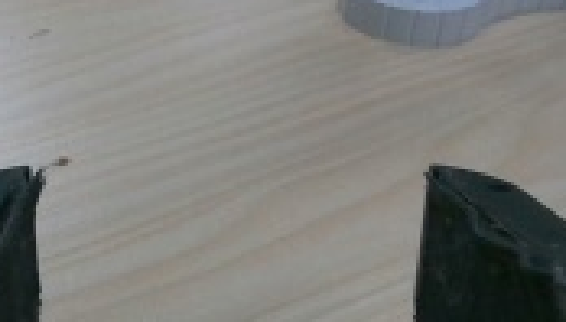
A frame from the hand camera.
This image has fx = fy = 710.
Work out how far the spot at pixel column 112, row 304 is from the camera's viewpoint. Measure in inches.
6.8 inches
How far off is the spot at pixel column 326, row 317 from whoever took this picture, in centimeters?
17.8 centimeters
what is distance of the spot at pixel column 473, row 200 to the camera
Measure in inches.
3.7 inches
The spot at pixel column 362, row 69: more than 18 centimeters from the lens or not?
yep
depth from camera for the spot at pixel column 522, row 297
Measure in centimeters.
8.1 centimeters
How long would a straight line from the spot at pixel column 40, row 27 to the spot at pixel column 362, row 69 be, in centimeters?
12.8 centimeters
